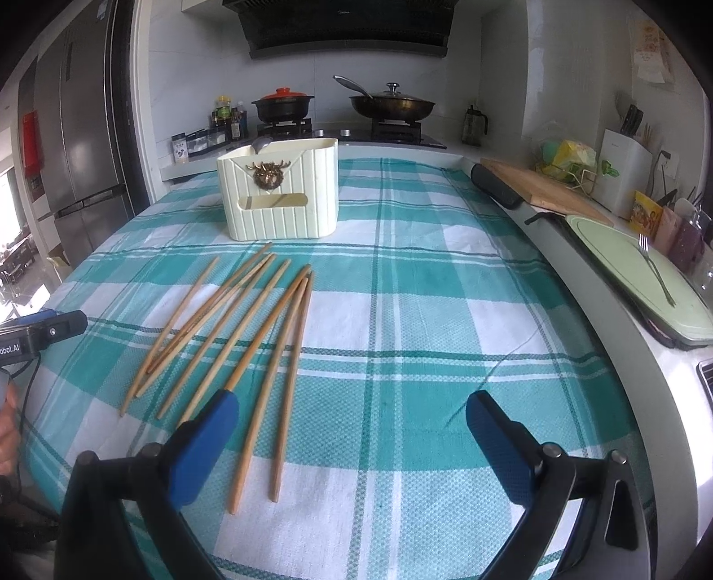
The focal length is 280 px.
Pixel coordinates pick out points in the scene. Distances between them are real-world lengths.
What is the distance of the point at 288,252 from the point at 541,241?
359mm

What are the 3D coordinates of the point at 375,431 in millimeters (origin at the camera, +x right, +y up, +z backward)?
(13, -92, -164)

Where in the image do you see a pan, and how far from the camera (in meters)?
(392, 104), 0.771 meters

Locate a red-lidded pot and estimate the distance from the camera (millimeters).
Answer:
[284, 104], 827 millimeters

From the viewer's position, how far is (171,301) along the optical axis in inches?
10.37

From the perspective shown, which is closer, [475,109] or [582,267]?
[582,267]

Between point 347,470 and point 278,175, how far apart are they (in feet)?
1.039

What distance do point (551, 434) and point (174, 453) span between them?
0.230m

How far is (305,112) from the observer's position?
2.988 ft

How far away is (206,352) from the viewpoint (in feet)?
0.689

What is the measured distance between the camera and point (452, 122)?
1085mm

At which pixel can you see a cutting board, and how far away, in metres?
(544,192), 0.396 metres

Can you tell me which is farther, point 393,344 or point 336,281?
point 336,281

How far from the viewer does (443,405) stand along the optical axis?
7.05 inches

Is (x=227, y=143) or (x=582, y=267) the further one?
(x=227, y=143)

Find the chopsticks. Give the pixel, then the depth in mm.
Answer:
[237,332], 226 mm

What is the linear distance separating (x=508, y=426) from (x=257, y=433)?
0.152m

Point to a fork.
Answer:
(656, 269)

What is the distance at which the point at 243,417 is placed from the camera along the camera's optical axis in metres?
0.167

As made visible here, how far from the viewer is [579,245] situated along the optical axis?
10.04 inches

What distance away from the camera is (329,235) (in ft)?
1.236

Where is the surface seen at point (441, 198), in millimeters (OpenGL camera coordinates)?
(171, 187, -519)

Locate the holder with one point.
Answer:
[282, 196]
